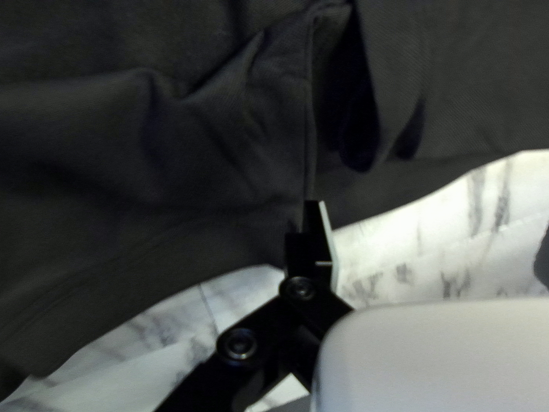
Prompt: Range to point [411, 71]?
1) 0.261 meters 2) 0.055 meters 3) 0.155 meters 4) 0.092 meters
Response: 3

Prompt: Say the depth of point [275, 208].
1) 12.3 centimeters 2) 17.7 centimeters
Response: 2

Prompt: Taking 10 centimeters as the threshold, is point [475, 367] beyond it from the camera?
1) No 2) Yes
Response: 1

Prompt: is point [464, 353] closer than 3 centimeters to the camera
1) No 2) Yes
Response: 1

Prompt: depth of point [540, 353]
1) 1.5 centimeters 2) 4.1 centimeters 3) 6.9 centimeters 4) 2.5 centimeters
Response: 3

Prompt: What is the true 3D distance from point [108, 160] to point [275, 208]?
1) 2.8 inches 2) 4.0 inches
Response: 1

